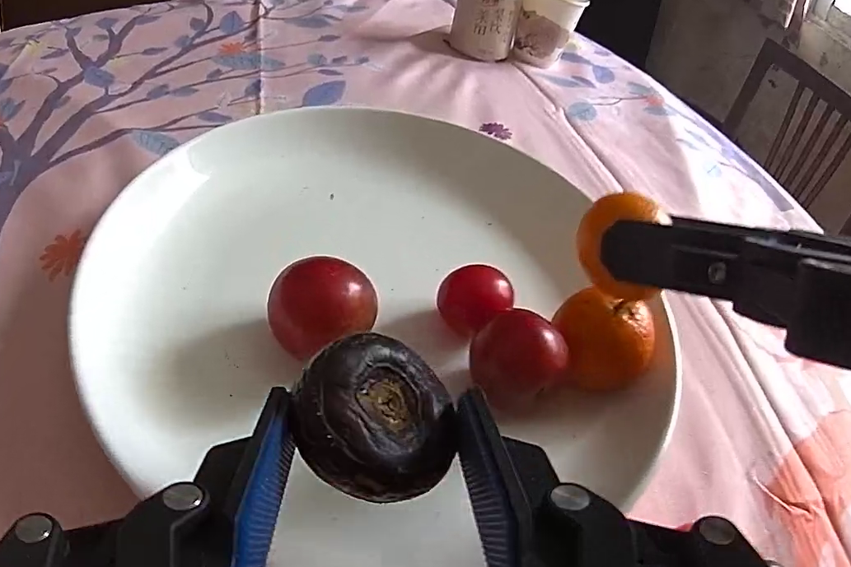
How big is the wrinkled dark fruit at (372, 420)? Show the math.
True span ≈ 4.1 cm
Opposite edges: (317, 355), (430, 488)
Span in the image = sqrt((430 - 317)^2 + (488 - 355)^2) = 175 px
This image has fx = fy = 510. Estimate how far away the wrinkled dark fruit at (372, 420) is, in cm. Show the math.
Distance = focal length * true span / span in the image = 510 * 4.1 / 175 = 11.9 cm
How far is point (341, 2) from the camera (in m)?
0.544
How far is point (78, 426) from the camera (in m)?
0.169
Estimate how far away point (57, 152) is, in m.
0.286
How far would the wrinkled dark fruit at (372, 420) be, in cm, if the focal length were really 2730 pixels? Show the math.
Distance = focal length * true span / span in the image = 2730 * 4.1 / 175 = 64.0 cm
